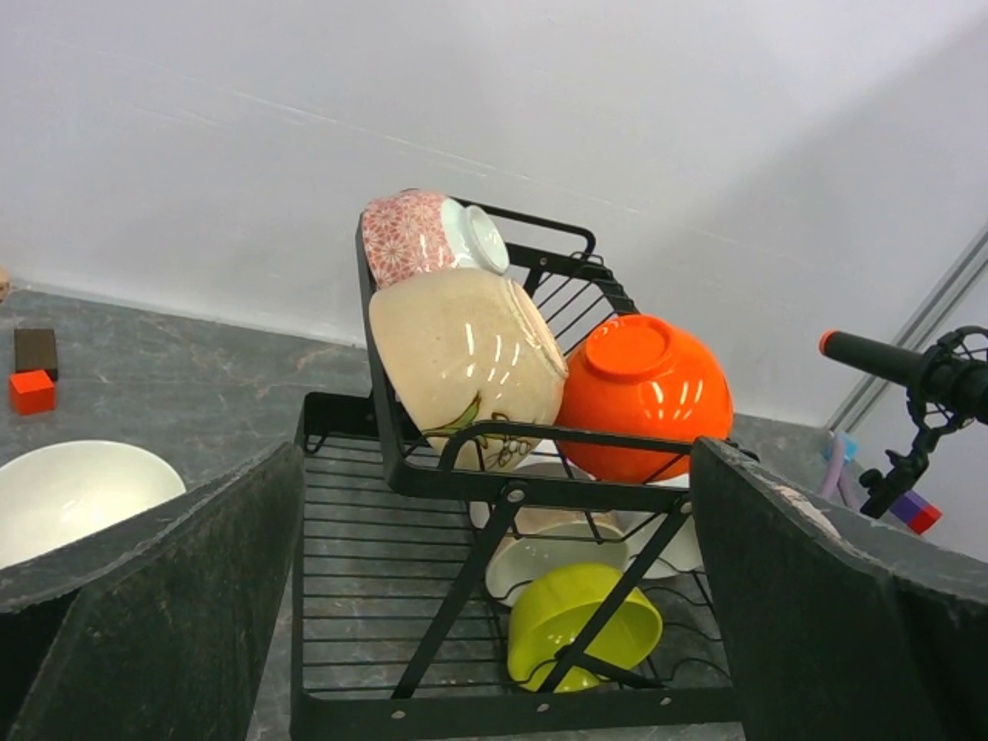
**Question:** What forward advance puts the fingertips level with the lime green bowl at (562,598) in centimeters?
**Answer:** Roughly 8.4 cm ahead of the tips.

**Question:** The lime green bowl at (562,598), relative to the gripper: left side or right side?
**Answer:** The lime green bowl at (562,598)? right.

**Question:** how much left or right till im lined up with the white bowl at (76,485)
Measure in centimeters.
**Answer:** Best guess: 29.1 cm left.

